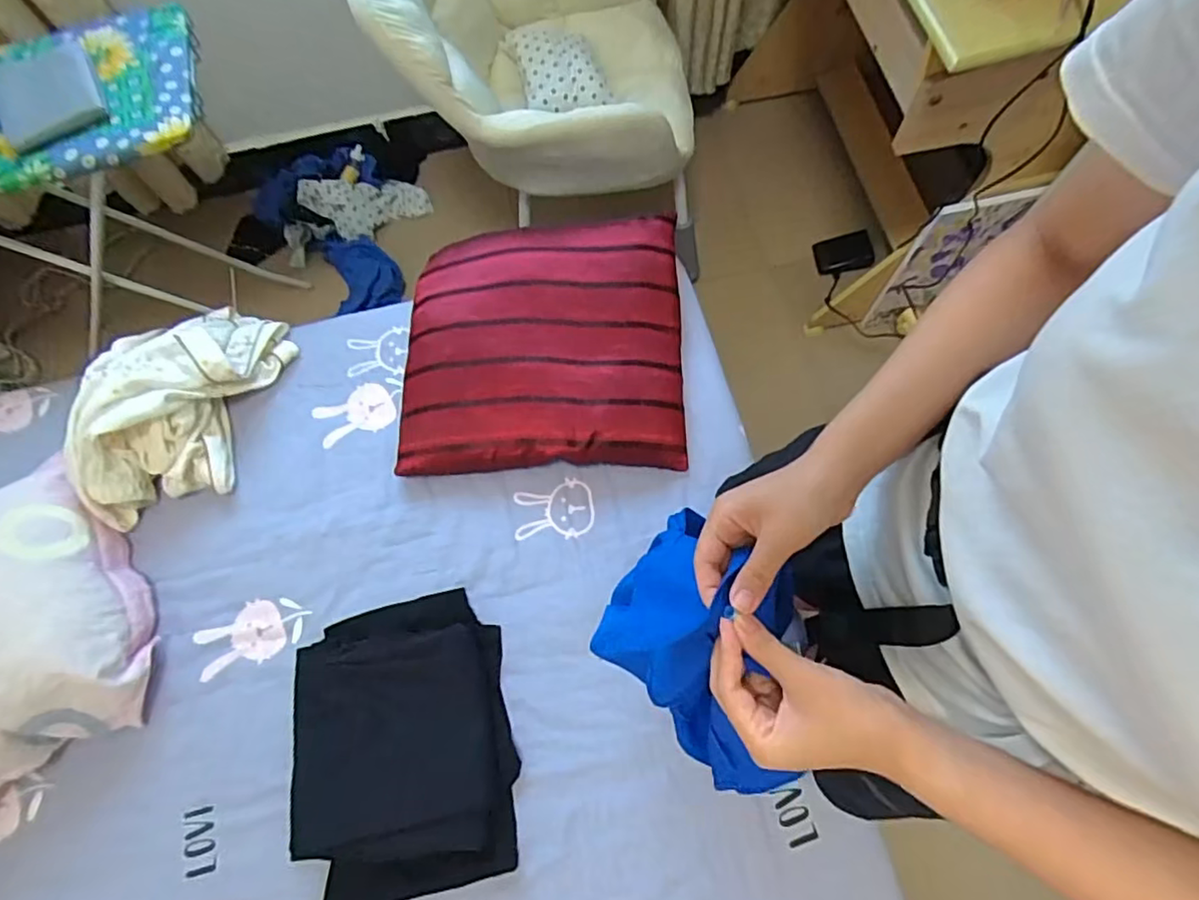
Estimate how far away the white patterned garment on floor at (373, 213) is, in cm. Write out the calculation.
Endpoints: (297, 204), (432, 204)
Actual size ~ 34.2 cm
Apparent size = 432 - 297 = 135 px
Focal length ~ 620 px
Depth = focal length * actual size / apparent size = 620 * 34.2 / 135 = 157.1 cm
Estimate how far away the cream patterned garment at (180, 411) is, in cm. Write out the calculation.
Endpoints: (63, 443), (299, 350)
Actual size ~ 37.6 cm
Apparent size = sqrt((299 - 63)**2 + (443 - 350)**2) = 254 px
Depth = focal length * actual size / apparent size = 620 * 37.6 / 254 = 91.8 cm
